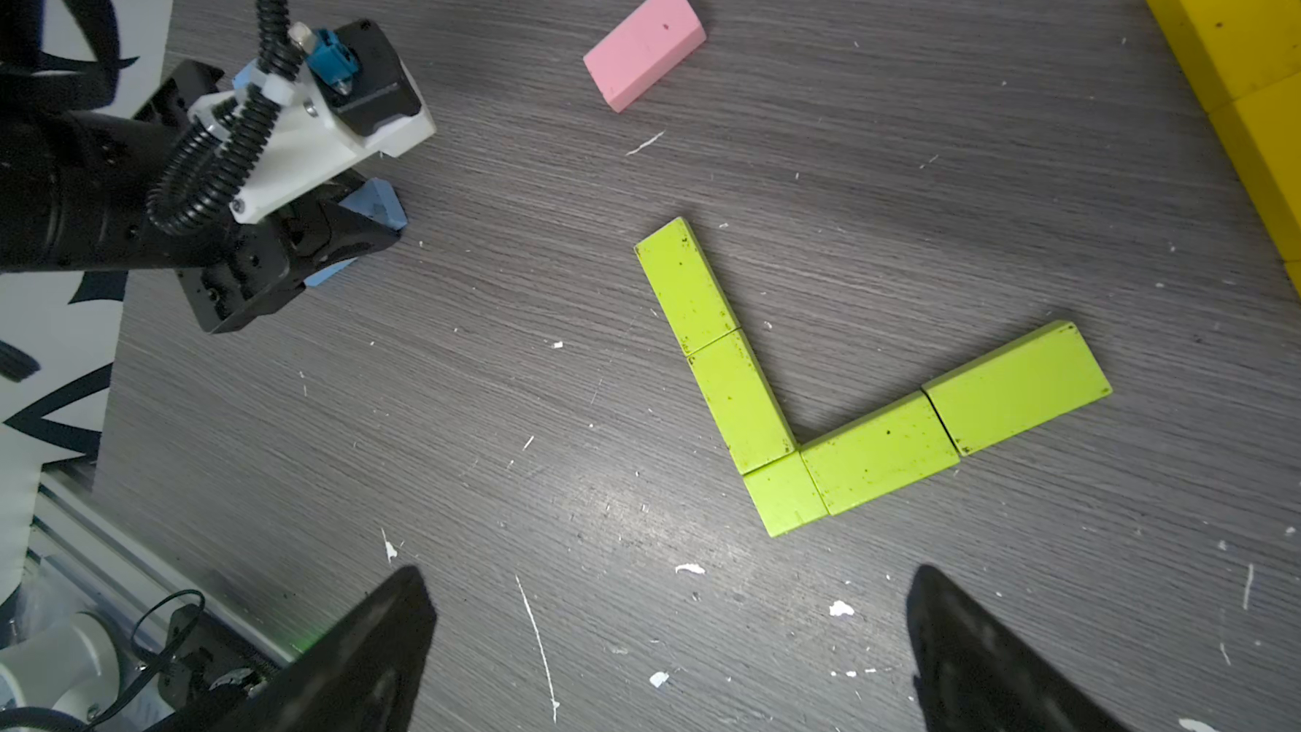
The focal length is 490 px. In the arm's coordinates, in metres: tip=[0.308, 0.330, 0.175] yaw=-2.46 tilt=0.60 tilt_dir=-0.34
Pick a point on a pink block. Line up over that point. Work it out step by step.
Pink block: pixel (659, 36)
Where the gripper would land: (785, 438)
Gap right in the image ≈ -0.061 m
Gap up in the image ≈ 0.186 m
Image right, in the arm's axes = (cos(yaw), sin(yaw)) = (cos(-2.46), sin(-2.46)) = (-0.777, -0.630)
Image up, in the arm's axes = (-sin(yaw), cos(yaw)) = (0.630, -0.777)
Move = gap right × image right + gap up × image up = -0.061 × (-0.777, -0.630) + 0.186 × (0.630, -0.777) = (0.165, -0.106) m
Goal = tip + move = (0.308, 0.330) + (0.165, -0.106) = (0.473, 0.224) m
Distance to move = √(0.165² + (-0.106)²) = 0.196 m
Already lined up (within 0.02 m)? 0.196 ≥ 0.02, so no
